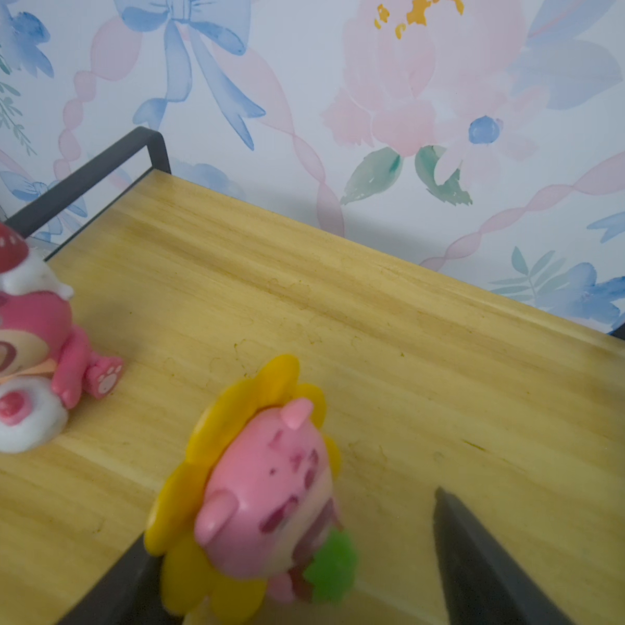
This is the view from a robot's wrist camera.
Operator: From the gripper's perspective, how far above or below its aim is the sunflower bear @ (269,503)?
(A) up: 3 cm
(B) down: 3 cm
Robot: A
